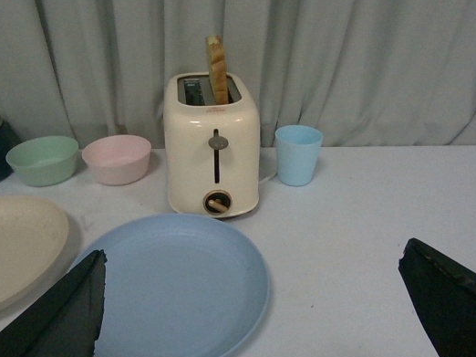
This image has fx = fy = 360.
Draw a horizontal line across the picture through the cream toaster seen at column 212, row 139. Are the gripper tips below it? Yes.
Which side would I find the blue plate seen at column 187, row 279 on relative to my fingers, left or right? The blue plate seen at column 187, row 279? left.
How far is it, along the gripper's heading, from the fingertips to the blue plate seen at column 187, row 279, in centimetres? Roughly 23.4 cm.
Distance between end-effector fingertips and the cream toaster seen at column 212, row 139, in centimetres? Looks like 35.8 cm.
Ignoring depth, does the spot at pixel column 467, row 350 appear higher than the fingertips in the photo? No.
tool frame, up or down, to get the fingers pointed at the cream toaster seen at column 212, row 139 It's down.
